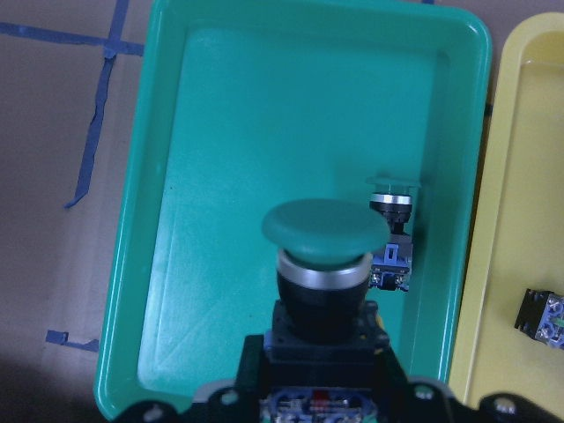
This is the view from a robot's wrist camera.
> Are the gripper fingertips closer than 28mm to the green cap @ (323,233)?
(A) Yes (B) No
B
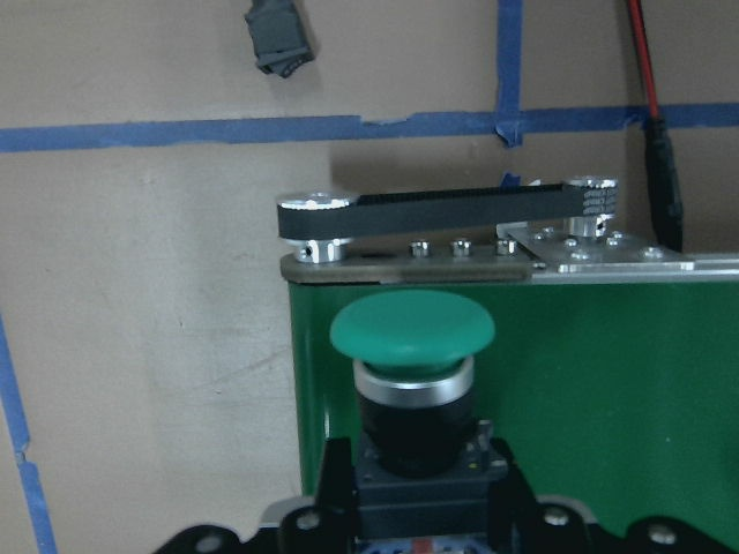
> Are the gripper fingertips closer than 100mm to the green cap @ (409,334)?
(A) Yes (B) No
A
